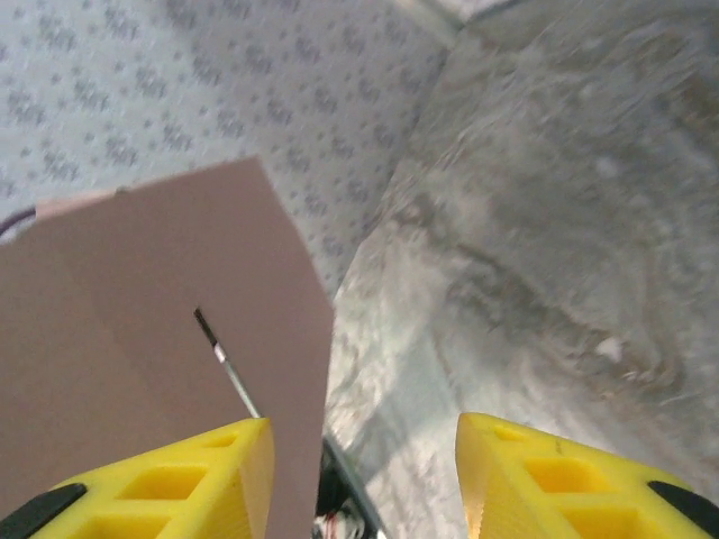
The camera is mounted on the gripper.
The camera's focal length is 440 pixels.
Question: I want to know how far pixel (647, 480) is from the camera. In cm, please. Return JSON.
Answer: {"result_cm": 6}

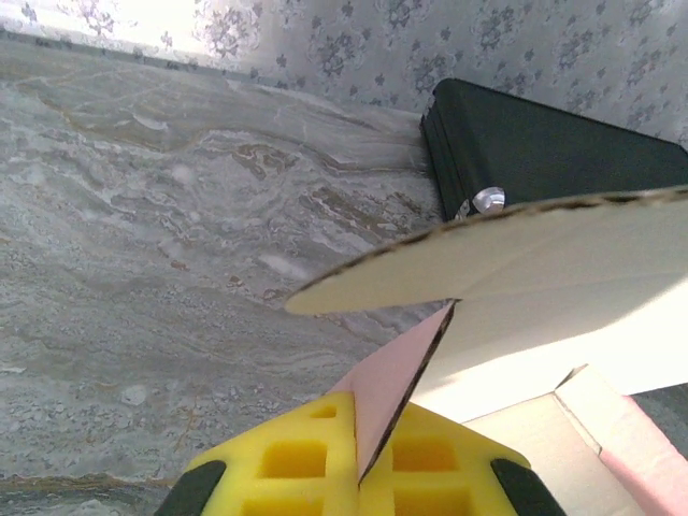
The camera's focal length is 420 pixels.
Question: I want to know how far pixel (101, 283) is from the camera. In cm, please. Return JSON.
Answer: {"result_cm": 23}

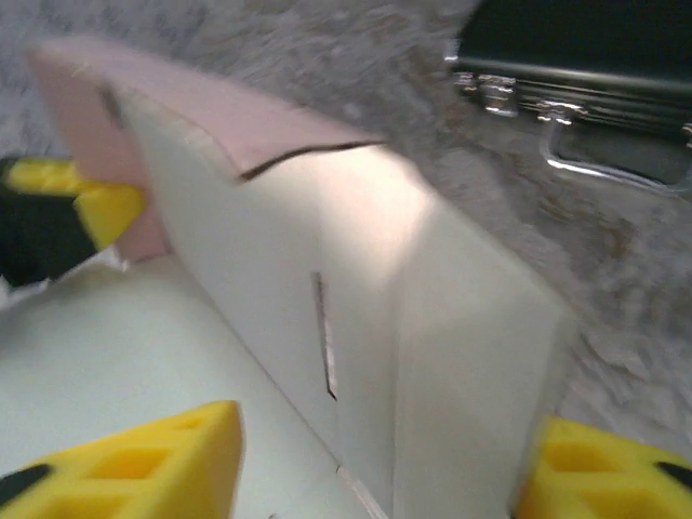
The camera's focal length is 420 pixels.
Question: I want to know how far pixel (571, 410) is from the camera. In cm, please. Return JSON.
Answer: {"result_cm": 25}

